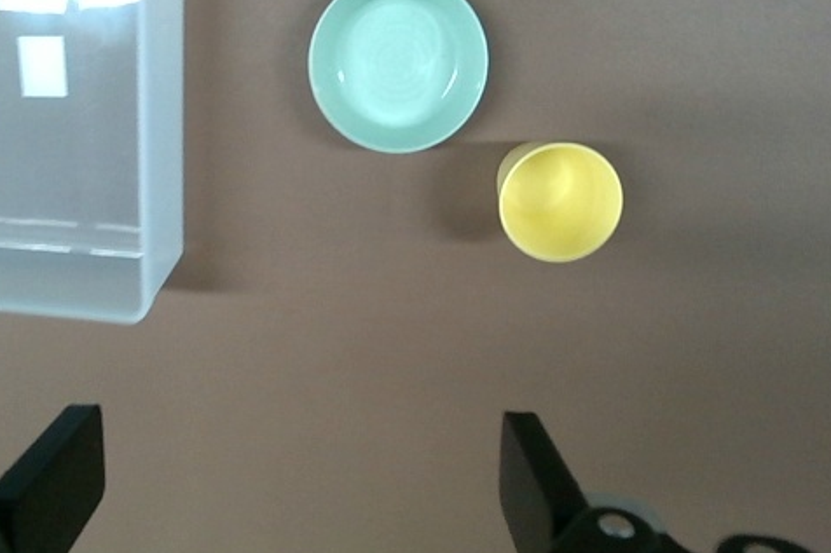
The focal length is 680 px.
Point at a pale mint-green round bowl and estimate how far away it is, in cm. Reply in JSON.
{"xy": [397, 46], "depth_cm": 49.4}
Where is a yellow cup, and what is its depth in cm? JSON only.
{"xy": [559, 189], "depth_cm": 49.9}
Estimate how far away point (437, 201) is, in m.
0.52
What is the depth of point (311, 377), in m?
0.56
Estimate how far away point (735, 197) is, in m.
0.50
